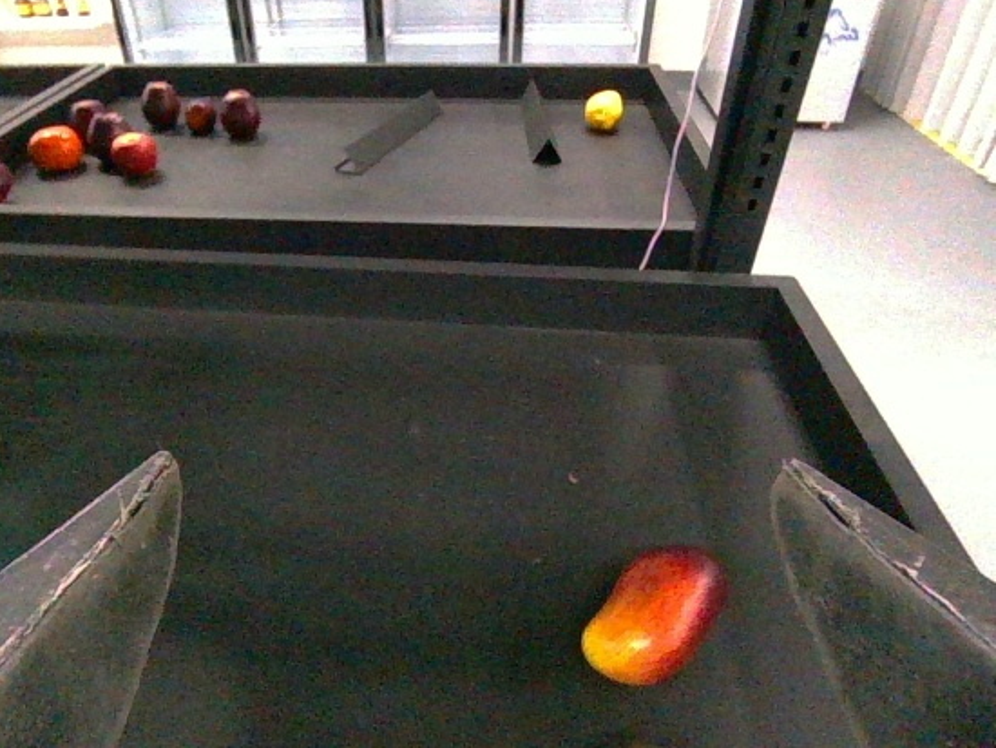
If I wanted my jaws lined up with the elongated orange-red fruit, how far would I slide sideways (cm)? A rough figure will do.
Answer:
Right by 14 cm
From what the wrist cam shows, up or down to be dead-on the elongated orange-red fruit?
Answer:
Down
